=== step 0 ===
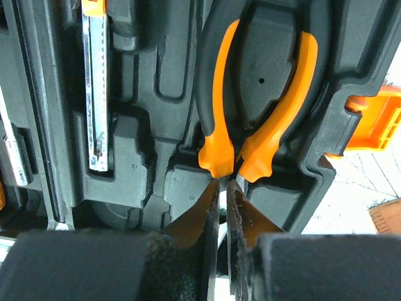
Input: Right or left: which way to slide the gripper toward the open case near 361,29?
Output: right
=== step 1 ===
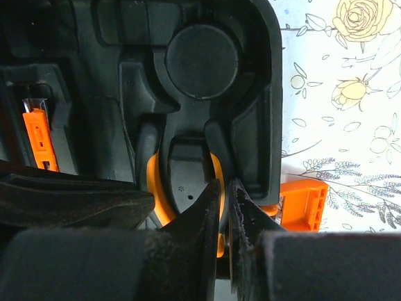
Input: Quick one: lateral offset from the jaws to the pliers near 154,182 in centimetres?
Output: left: 3.8 centimeters
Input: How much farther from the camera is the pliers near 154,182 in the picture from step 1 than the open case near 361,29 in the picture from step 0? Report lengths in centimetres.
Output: 4.0 centimeters
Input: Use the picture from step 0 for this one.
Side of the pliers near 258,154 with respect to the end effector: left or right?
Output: right
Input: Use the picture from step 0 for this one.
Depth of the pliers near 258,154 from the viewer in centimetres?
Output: 14.5 centimeters
